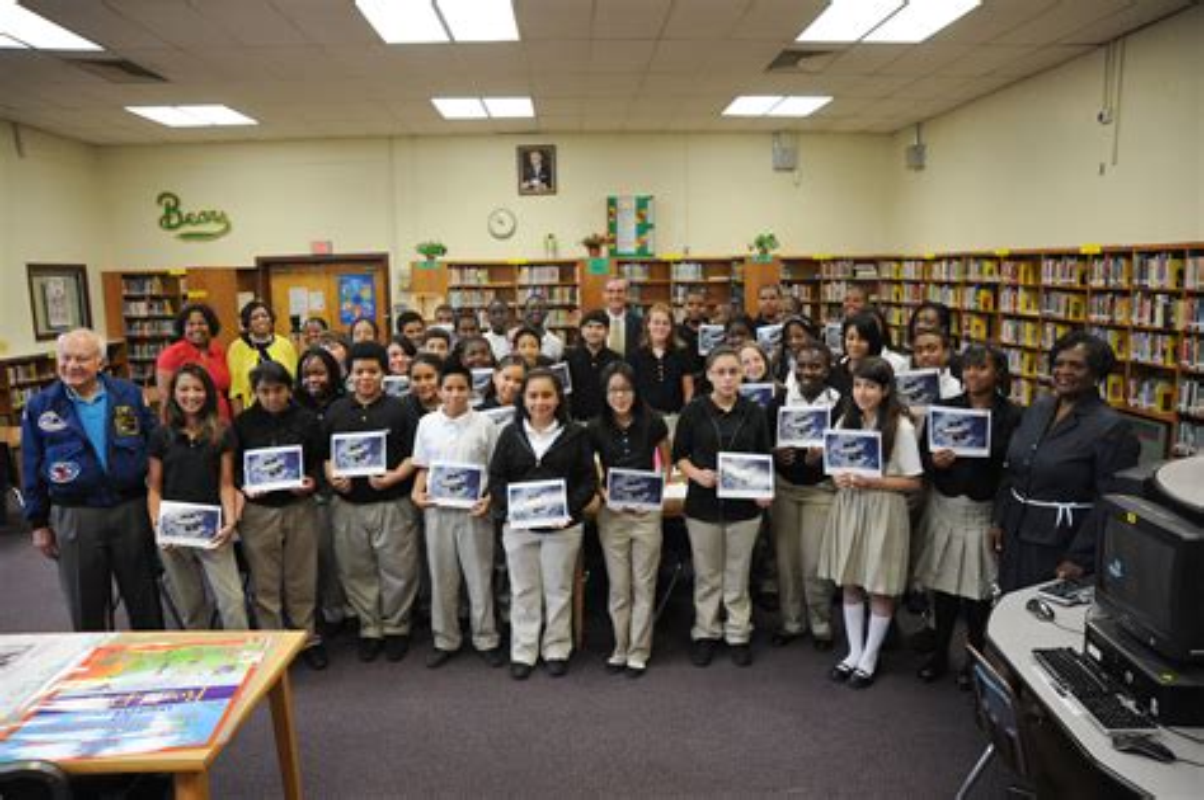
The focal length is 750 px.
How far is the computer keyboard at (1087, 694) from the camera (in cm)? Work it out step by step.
Endpoints: (1044, 648), (1135, 731)
Actual span ≈ 34.8 cm
Span in the image = √((1135 − 1044)² + (731 − 648)²) = 123 px
Distance from the camera = focal length × actual span / span in the image = 750 × 34.8 / 123 = 212.2 cm
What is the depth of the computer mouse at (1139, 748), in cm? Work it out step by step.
Endpoints: (1111, 738), (1175, 754)
Actual span ≈ 16.5 cm
Span in the image = √((1175 − 1111)² + (754 − 738)²) = 66 px
Distance from the camera = focal length × actual span / span in the image = 750 × 16.5 / 66 = 187.5 cm
